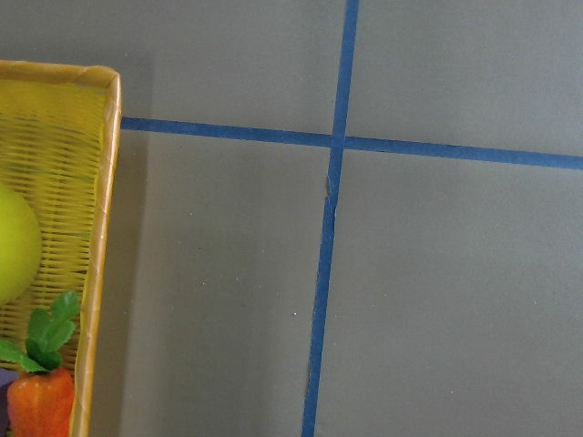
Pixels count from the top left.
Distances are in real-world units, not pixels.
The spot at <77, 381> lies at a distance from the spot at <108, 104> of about 0.192 meters.
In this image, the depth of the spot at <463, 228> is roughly 0.336 meters.
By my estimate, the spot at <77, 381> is 0.290 meters from the camera.
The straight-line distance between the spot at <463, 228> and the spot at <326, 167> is 0.119 meters.
